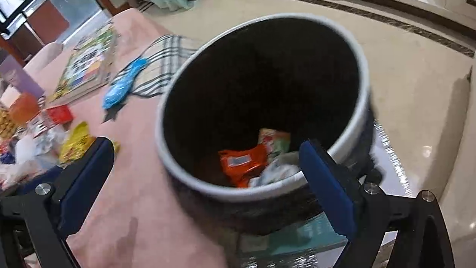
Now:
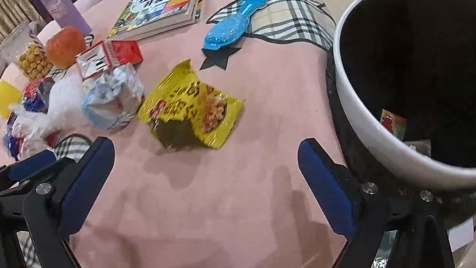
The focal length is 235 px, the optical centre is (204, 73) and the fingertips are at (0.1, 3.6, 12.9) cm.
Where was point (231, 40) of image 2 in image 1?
[117, 99]
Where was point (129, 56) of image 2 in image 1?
[62, 117]
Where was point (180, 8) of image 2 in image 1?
[95, 73]
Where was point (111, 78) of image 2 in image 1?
[47, 136]
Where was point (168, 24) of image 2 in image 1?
[87, 88]
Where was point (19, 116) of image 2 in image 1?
out of view
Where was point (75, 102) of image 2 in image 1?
[30, 154]
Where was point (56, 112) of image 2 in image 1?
[21, 162]
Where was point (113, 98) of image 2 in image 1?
[49, 149]
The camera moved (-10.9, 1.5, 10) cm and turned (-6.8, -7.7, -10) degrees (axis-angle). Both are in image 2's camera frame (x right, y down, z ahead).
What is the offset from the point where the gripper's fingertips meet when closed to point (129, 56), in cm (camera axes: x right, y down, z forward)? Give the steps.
In image 1: (62, 117)
Lens distortion: too large to triangulate
Depth by eye ≈ 27.9 cm
Right of the camera ≈ -9.2 cm
Down from the camera ≈ -2.1 cm
Offset = (right, down, depth) − fingertips = (-9.2, -2.1, 27.9) − (0.1, 3.6, 12.9) = (-9.3, -5.7, 15.0) cm
Between the fingers? no
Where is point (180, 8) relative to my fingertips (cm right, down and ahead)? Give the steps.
In image 1: (95, 73)
Lens distortion: too large to triangulate
Depth by eye ≈ 32.0 cm
Right of the camera ≈ -3.4 cm
Down from the camera ≈ -9.2 cm
Offset = (right, down, depth) − fingertips = (-3.4, -9.2, 32.0) − (0.1, 3.6, 12.9) = (-3.5, -12.8, 19.1) cm
Between the fingers? no
